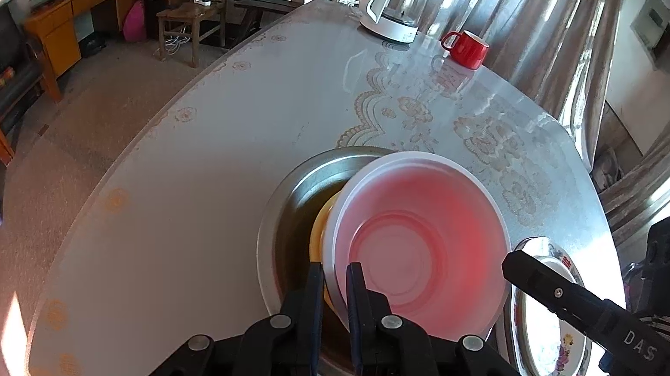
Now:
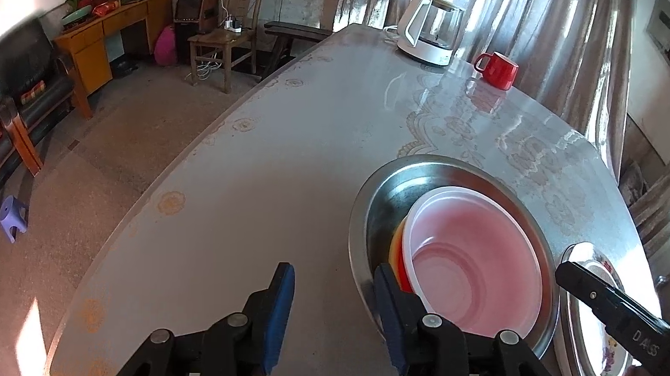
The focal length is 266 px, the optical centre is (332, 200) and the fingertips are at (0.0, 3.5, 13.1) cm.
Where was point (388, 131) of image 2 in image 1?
[334, 115]
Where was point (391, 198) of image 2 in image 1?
[305, 198]
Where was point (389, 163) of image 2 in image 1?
[316, 157]
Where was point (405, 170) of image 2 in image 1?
[329, 165]
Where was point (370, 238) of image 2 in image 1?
[284, 238]
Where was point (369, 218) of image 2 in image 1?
[281, 220]
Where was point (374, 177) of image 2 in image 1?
[294, 174]
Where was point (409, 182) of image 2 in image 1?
[330, 179]
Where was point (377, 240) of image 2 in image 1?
[296, 237]
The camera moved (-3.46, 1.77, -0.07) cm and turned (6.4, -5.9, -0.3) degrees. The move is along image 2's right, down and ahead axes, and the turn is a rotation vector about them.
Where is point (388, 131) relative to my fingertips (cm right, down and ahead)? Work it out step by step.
Same point in image 1: (334, 115)
Lens distortion: too large to triangulate
Estimated depth ≈ 30.3 cm
Right of the camera ≈ 6.7 cm
Down from the camera ≈ -8.2 cm
Offset = (right, down, depth) - fingertips = (6.7, -8.2, 30.3) - (0.0, 3.5, 13.1) = (6.7, -11.7, 17.2) cm
Between the fingers? no
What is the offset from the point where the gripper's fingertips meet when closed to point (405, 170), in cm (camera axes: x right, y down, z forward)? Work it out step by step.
Same point in image 1: (329, 165)
Lens distortion: small
Corrected for the turn = (329, 165) rotated by (-6.4, 5.9, 0.3) degrees = (357, 195)
Parallax in x = 357 - 405 = -48 px
Pixels from centre = 357 - 332 = 25 px
Depth = (focal length × move right - pixels from centre × move ahead) / parallax = (266 × (-3.46) - 25 × (-0.07)) / (-48) = (-920.36 - (-1.75)) / (-48) = -918.61 / (-48) = 19.1 cm
Right of the camera ≈ 5.4 cm
Down from the camera ≈ -2.3 cm
Offset = (right, down, depth) - fingertips = (5.4, -2.3, 19.1) - (0.0, 3.5, 13.1) = (5.4, -5.8, 6.0) cm
Between the fingers? no
